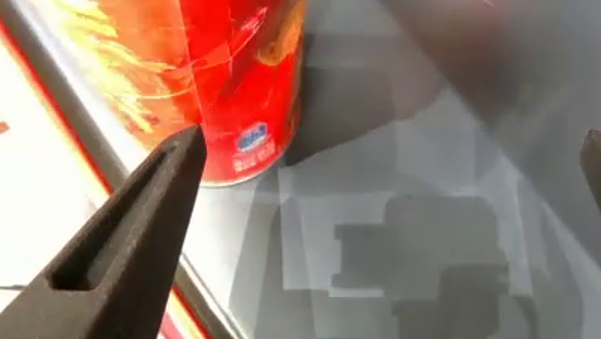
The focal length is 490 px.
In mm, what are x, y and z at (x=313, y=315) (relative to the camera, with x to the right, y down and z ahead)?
(6, 56, 190)

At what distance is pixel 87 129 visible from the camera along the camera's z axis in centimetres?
20.9

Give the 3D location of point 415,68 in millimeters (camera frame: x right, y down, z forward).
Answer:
(56, -49, 232)

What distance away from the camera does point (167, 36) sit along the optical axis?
0.350 feet

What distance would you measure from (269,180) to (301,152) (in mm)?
19

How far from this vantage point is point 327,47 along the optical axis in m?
0.231

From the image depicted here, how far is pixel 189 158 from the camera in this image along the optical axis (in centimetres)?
11.5

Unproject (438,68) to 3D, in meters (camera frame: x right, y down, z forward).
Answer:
(0.068, -0.050, 0.233)

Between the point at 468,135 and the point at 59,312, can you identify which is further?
the point at 468,135

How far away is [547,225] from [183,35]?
0.184 meters

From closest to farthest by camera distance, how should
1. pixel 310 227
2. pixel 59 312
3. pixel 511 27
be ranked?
pixel 59 312 < pixel 310 227 < pixel 511 27

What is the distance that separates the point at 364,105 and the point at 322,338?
10.2 cm

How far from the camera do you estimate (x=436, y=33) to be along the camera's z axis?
0.786ft

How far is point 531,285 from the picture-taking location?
0.670 ft

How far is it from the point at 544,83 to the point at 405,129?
0.086m

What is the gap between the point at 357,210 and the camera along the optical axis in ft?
0.677

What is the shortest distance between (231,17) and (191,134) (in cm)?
3.0

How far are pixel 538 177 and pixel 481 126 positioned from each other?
1.44 inches

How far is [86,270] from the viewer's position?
0.086 m

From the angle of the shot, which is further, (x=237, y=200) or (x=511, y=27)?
(x=511, y=27)

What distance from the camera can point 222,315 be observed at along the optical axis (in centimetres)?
18.9

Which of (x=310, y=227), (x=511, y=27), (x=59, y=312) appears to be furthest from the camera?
(x=511, y=27)
